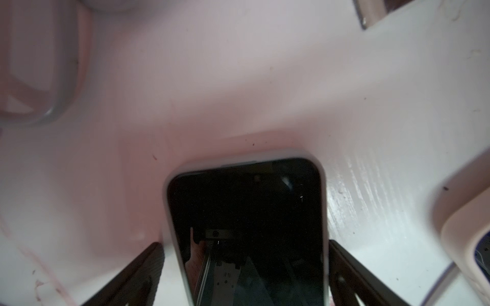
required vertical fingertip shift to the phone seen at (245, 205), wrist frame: up by 3.1 cm
